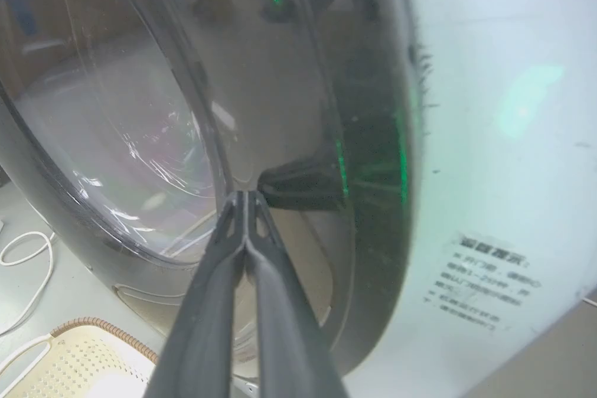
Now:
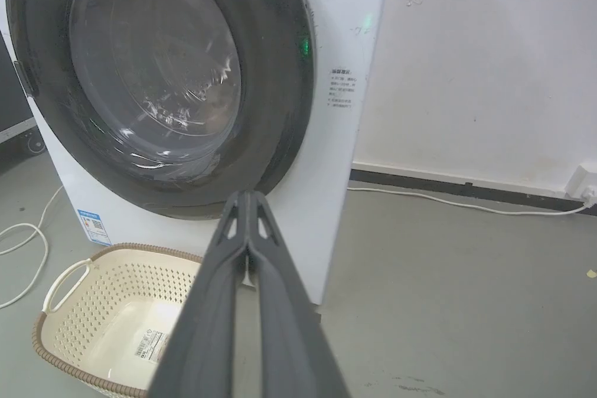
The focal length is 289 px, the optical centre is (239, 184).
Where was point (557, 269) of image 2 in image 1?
out of view
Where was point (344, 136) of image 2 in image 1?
[453, 361]
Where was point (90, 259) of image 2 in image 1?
[51, 335]
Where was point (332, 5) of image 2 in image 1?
[527, 42]
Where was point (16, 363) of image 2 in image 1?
out of view
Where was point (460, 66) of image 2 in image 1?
out of view
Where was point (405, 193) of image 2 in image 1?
hidden
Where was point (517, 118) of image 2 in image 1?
out of view
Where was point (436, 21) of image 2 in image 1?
out of view
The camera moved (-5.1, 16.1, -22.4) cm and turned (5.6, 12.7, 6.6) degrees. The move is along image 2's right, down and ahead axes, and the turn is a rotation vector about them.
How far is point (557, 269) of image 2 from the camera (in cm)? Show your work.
In image 1: out of view, so can't triangulate
Depth ≈ 66.4 cm
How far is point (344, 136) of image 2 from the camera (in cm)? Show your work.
In image 1: (453, 361)
Lens distortion: too large to triangulate
Depth ≈ 38.3 cm
